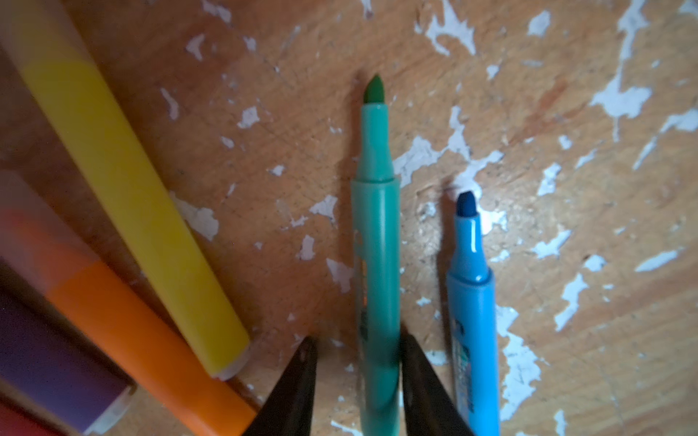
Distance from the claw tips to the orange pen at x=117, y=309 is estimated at 8 cm.
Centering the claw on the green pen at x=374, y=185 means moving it 1 cm to the right and 6 cm up.
